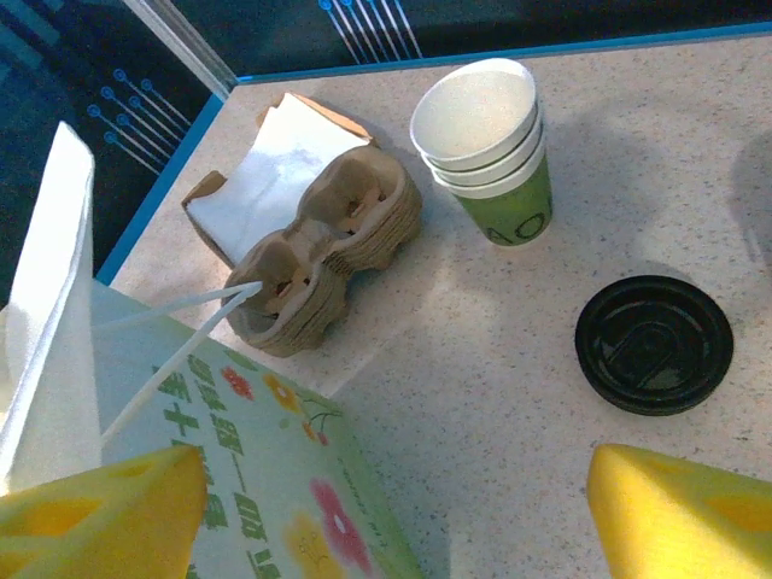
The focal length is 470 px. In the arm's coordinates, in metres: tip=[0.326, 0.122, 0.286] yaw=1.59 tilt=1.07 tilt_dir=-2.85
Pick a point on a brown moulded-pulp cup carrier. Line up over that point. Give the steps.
Brown moulded-pulp cup carrier: at (327, 247)
Going straight down, the gripper lands at: (578, 544)
Offset right in the picture ≈ -0.158 m
Offset up in the picture ≈ 0.238 m
Picture right, in the arm's axes = (cos(yaw), sin(yaw)) = (cos(1.59), sin(1.59)) = (-0.019, 1.000)
Picture up, in the arm's axes = (-sin(yaw), cos(yaw)) = (-1.000, -0.019)
Move = offset right × picture right + offset up × picture up = -0.158 × (-0.019, 1.000) + 0.238 × (-1.000, -0.019) = (-0.235, -0.163) m
Target = tip + move = (0.326, 0.122) + (-0.235, -0.163) = (0.091, -0.041) m
Distance to move = √((-0.235)² + (-0.163)²) = 0.286 m
Lined up already (within 0.02 m)? 0.286 ≥ 0.02, so no
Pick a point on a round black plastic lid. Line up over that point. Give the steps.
Round black plastic lid: at (654, 344)
Going straight down, the gripper lands at: (578, 544)
Offset right in the picture ≈ 0.075 m
Offset up in the picture ≈ 0.115 m
Picture right, in the arm's axes = (cos(yaw), sin(yaw)) = (cos(1.59), sin(1.59)) = (-0.019, 1.000)
Picture up, in the arm's axes = (-sin(yaw), cos(yaw)) = (-1.000, -0.019)
Move = offset right × picture right + offset up × picture up = 0.075 × (-0.019, 1.000) + 0.115 × (-1.000, -0.019) = (-0.116, 0.073) m
Target = tip + move = (0.326, 0.122) + (-0.116, 0.073) = (0.210, 0.195) m
Distance to move = √((-0.116)² + 0.073²) = 0.137 m
Lined up already (within 0.02 m)? 0.137 ≥ 0.02, so no
